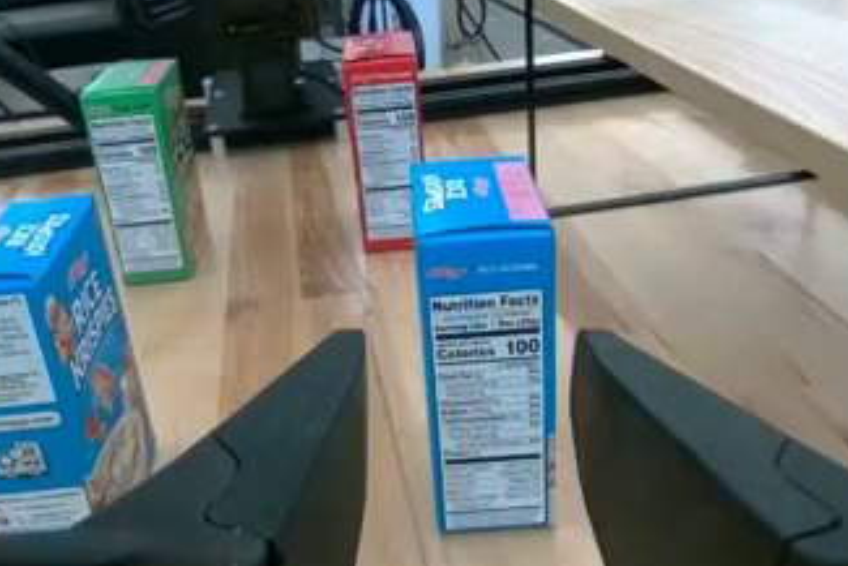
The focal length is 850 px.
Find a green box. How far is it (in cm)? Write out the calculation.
Location: (131, 97)
Endpoints: (126, 64), (165, 280)
Apparent size = sqrt((165 - 126)^2 + (280 - 64)^2) = 219 px
Physical size: about 13.3 cm
Distance = focal length * physical size / apparent size = 850 * 13.3 / 219 = 51.6 cm
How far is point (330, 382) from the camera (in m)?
0.088
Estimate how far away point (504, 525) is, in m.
0.308
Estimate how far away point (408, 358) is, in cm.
40.5
